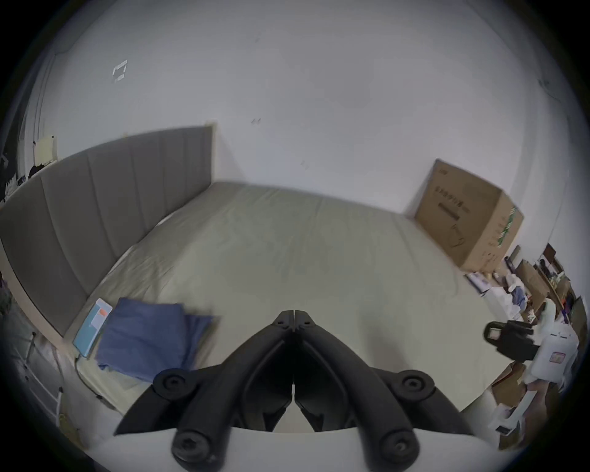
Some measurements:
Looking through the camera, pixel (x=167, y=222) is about 579 mm away.
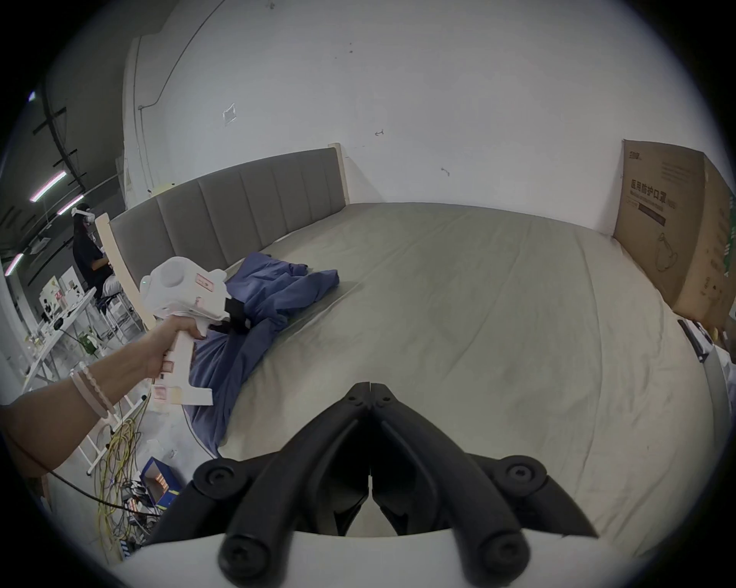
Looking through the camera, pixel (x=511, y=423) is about 185 mm away.
